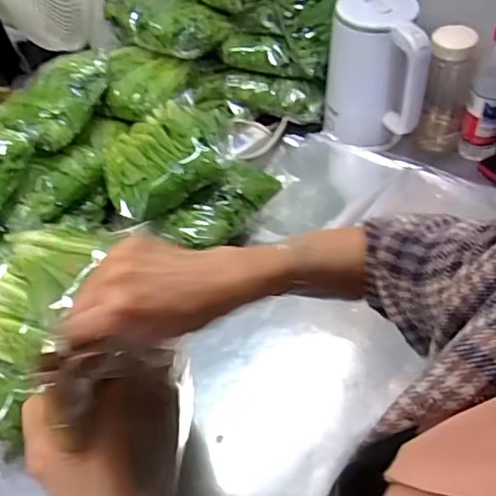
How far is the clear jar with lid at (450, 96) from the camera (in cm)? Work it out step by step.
Edge pixels: (457, 24), (436, 153)
Real size ≈ 21.3 cm
Size in the image = √((457 - 436)² + (153 - 24)²) = 131 px
Focal length ≈ 550 px
Depth = focal length × real size / size in the image = 550 × 21.3 / 131 = 89.4 cm
